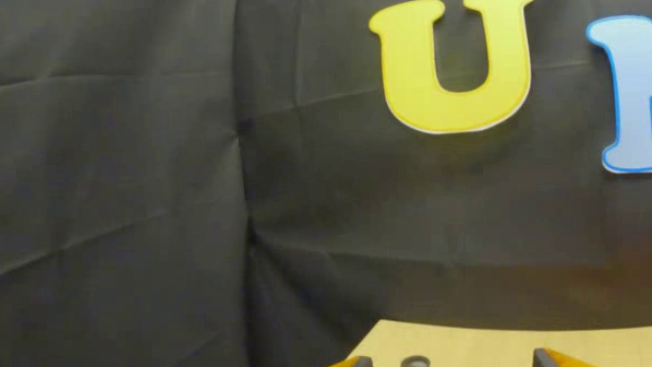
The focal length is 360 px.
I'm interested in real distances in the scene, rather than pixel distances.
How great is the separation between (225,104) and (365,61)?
0.48 m

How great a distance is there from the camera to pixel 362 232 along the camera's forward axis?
79.3 cm

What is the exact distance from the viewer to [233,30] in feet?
3.53

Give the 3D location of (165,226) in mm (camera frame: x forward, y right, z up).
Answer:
(837, -429, -114)

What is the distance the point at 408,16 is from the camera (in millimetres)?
716

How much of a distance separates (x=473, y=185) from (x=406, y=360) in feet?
1.41

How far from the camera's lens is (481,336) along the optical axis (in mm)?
615

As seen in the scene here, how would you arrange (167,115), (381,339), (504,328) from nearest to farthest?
(504,328)
(381,339)
(167,115)

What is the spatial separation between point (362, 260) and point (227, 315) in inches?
18.00

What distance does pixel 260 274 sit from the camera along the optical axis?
3.367 feet

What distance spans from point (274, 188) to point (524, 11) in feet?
2.60

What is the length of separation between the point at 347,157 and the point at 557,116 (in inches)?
18.72

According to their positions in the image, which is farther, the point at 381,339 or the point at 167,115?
the point at 167,115

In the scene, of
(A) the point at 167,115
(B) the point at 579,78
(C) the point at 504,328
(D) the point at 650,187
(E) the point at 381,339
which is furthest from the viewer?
(A) the point at 167,115

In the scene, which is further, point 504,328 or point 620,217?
point 504,328

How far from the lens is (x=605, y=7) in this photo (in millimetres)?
448

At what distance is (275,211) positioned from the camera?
97.2 centimetres

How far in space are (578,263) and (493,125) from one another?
354 mm

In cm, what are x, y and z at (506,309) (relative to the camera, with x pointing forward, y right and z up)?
(60.1, 35.4, -30.0)

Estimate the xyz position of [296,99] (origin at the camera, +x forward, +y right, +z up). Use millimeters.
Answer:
(920, -91, 250)

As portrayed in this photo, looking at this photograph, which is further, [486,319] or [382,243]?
[382,243]

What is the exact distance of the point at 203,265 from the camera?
902 mm

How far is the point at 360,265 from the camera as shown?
0.80 m
